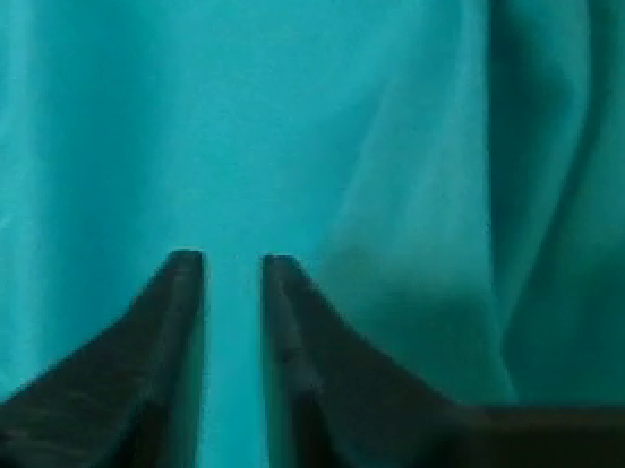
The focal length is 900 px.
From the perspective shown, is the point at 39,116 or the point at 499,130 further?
the point at 39,116

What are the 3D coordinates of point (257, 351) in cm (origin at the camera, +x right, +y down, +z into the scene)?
(-1.2, 2.4, 18.9)

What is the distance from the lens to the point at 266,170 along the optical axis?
188 mm

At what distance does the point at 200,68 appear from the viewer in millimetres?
195

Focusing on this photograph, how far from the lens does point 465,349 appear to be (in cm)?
15.5

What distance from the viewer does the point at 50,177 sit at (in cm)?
21.0

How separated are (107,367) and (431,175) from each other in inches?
3.29

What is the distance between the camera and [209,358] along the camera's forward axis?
194 millimetres

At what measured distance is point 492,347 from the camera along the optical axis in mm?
153

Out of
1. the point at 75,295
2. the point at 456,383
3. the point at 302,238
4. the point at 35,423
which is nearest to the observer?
the point at 35,423

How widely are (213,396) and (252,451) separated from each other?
14 millimetres

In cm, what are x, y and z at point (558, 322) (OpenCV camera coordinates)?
(4.3, 1.5, 16.2)

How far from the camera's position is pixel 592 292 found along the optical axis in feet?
0.521

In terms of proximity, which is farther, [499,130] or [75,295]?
[75,295]

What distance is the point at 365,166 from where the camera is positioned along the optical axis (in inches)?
6.79

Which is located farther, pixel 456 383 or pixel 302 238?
pixel 302 238

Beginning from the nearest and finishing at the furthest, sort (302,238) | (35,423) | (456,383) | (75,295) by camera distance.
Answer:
(35,423) < (456,383) < (302,238) < (75,295)

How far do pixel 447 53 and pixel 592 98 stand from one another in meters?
0.026

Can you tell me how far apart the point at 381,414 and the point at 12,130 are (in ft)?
0.531

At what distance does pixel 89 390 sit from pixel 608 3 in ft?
0.378

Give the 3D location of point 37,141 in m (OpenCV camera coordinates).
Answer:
(-0.067, -0.022, 0.210)

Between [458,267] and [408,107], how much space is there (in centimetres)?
3.3

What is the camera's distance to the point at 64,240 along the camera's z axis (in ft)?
0.683
